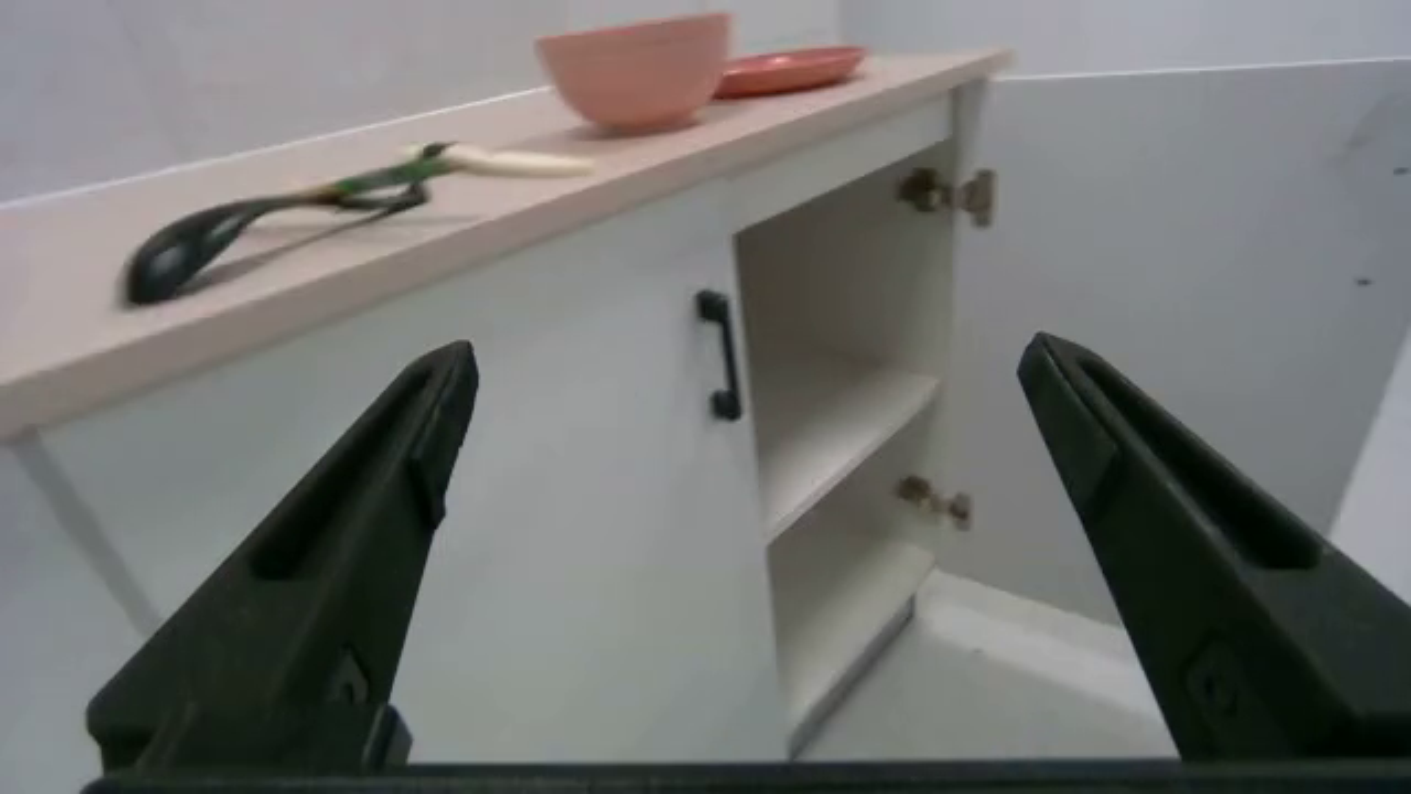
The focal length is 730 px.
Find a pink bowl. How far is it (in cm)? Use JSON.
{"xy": [633, 73], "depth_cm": 50.3}
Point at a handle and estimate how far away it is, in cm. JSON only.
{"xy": [713, 305], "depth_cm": 51.6}
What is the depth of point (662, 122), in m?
0.538
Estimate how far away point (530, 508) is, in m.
0.452
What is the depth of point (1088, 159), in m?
0.705
